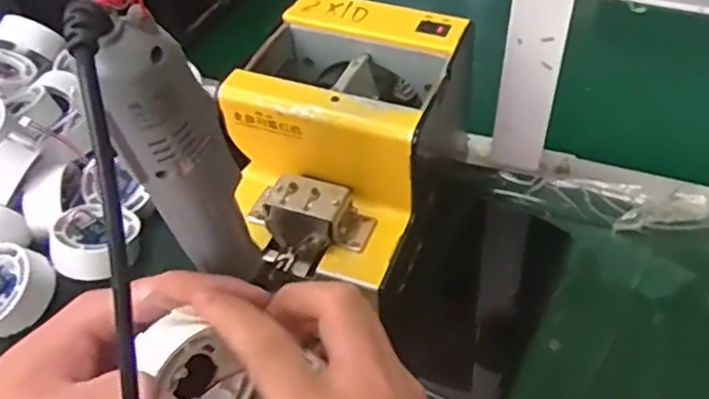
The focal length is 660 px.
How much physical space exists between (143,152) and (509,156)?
1.046 ft

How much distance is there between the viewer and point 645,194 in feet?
1.585

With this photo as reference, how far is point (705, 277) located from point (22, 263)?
0.454 m

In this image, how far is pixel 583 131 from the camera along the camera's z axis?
1.222 metres

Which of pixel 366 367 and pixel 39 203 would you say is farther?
pixel 39 203

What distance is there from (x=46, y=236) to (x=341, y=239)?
0.219 m

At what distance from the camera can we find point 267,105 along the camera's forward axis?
14.99 inches

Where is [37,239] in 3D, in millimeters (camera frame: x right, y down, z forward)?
(-211, 24, 476)

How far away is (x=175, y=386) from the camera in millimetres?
300

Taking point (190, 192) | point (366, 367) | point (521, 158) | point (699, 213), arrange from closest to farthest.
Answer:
point (366, 367) → point (190, 192) → point (699, 213) → point (521, 158)

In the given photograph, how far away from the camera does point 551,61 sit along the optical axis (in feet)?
1.443

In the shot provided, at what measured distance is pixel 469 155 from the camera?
536 mm

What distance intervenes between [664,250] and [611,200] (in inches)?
2.06

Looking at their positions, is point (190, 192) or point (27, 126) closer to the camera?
point (190, 192)

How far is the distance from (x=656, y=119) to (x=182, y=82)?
1.205m

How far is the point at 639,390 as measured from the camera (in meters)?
0.404

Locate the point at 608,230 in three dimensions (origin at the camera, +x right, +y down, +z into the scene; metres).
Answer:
(0.191, 0.023, 0.479)

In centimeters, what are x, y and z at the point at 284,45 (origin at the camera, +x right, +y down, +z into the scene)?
(-4.6, -10.4, 43.9)

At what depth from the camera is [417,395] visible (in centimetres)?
28.6

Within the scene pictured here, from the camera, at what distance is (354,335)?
0.276 metres

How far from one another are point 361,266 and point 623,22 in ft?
3.012

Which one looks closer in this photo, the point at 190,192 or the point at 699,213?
the point at 190,192

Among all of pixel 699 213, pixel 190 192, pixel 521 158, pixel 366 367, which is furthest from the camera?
pixel 521 158
